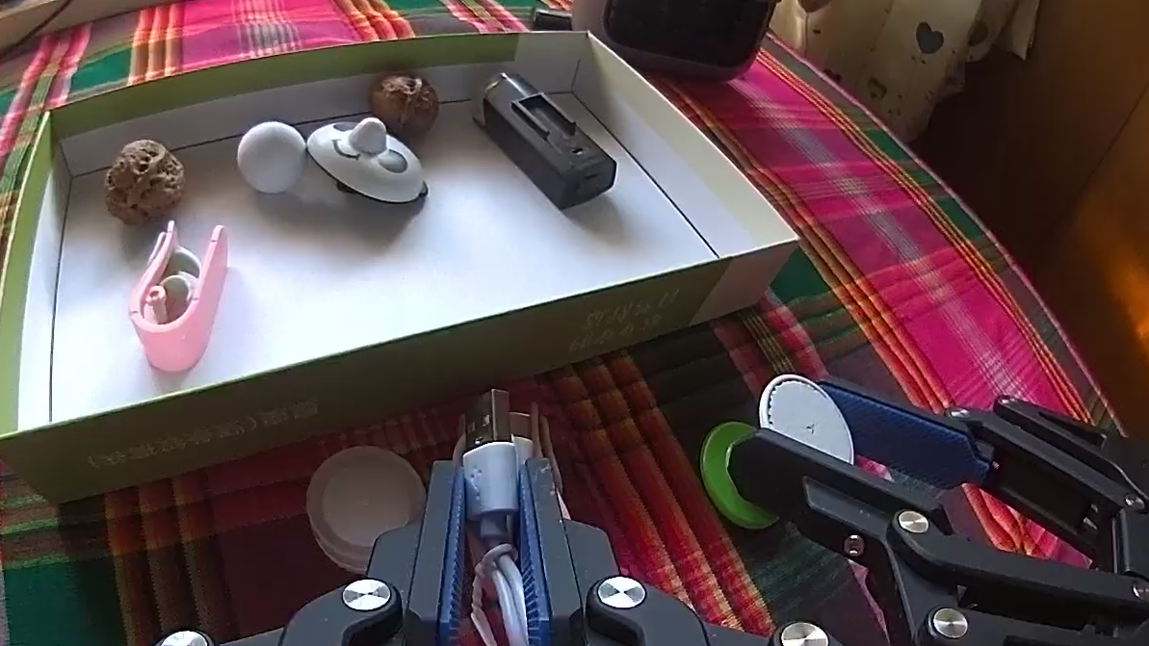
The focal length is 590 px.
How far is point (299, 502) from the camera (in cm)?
14.0
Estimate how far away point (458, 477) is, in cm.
11.2
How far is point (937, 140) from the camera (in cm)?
76.6
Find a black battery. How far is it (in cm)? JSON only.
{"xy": [548, 147], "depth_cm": 21.5}
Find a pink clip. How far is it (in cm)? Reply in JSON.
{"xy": [179, 286], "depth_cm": 15.8}
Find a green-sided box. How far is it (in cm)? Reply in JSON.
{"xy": [355, 308], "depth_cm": 17.8}
